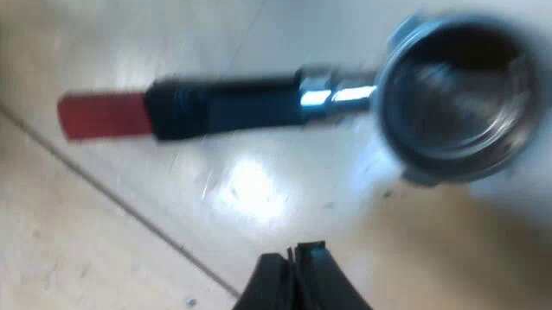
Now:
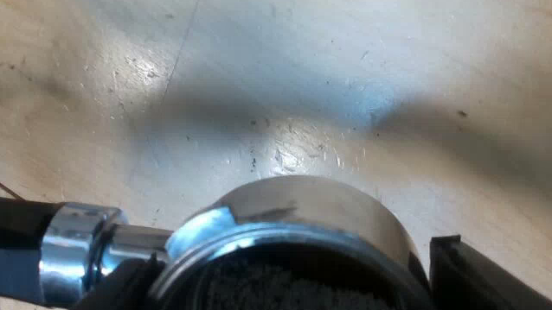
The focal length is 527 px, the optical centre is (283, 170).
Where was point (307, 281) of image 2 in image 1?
moved
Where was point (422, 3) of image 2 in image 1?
out of view
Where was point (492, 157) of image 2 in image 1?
out of view
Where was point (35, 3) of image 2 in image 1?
out of view
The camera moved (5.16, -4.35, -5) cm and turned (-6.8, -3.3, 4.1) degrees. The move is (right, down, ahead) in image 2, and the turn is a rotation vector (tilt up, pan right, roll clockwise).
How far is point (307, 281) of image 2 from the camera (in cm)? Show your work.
Match in image 1: it moved, so can't triangulate
Estimated depth: about 11.9 cm
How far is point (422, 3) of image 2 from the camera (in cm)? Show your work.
Match in image 1: out of view, so can't triangulate
Estimated depth: about 24.9 cm
